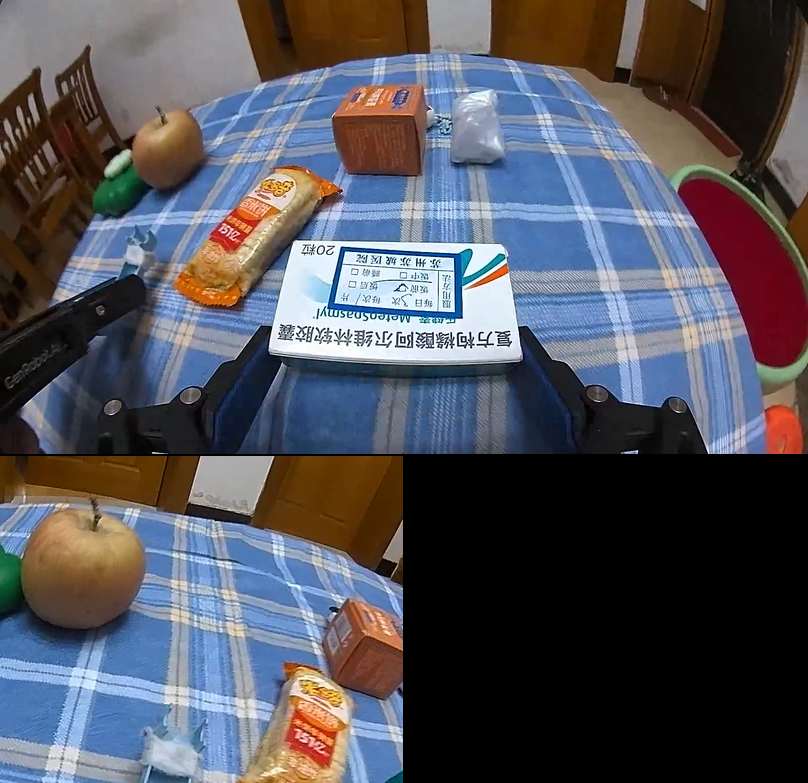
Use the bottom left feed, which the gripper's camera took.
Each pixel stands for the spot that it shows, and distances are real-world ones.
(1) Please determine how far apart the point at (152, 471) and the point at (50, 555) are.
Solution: around 1854 millimetres
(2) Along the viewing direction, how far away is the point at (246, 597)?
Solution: around 277 millimetres
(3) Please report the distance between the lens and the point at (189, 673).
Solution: around 196 millimetres
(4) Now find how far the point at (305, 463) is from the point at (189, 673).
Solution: around 2109 millimetres
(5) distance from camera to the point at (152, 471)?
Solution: around 1843 millimetres
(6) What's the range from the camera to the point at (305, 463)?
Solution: around 1962 millimetres
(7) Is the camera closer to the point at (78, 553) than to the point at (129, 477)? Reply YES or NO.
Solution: YES
